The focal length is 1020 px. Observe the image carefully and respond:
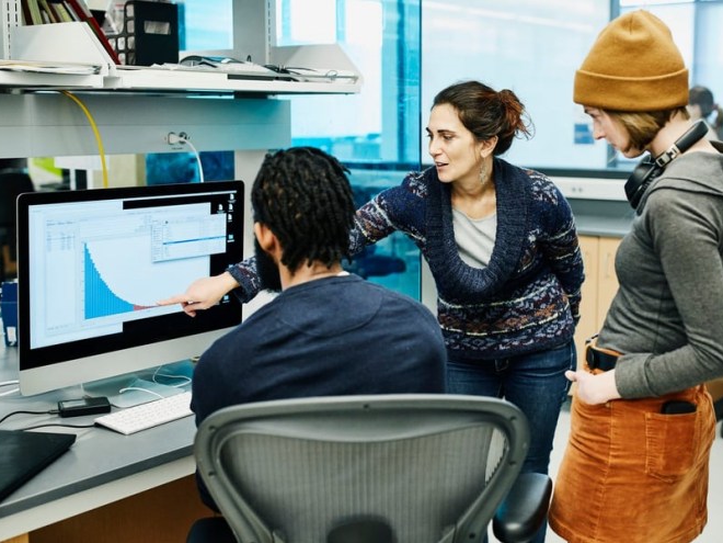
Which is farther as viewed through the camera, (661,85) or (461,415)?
(661,85)

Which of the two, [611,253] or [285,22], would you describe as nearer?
[285,22]

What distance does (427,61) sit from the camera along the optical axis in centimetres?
568

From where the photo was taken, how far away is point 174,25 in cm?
236

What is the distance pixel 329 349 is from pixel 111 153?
3.96 feet

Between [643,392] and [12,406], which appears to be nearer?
[643,392]

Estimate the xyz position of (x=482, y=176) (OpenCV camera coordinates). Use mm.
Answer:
(272, -214, 2286)

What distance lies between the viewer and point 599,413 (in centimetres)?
171

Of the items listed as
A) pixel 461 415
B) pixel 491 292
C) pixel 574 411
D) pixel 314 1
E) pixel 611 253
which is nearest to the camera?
pixel 461 415

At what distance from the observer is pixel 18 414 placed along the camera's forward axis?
1951mm

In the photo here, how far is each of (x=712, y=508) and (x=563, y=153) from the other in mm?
2511

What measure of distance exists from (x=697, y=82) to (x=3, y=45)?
11.9ft

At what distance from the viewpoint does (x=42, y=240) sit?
192 centimetres

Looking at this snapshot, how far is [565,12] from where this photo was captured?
526 centimetres

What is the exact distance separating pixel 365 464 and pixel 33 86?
1.18 meters

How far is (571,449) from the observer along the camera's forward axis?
1798 millimetres

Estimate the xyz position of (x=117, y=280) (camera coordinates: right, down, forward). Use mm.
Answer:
(-483, 17, 2056)

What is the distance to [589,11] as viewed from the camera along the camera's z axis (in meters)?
5.15

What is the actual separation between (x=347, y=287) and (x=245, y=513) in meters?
0.33

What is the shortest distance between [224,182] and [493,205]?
0.60 m

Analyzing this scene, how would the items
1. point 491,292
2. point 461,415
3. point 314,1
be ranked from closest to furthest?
point 461,415
point 491,292
point 314,1

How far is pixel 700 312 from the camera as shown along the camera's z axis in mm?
1556

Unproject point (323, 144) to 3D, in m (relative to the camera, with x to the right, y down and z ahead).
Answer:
(-0.12, -0.42, 3.40)
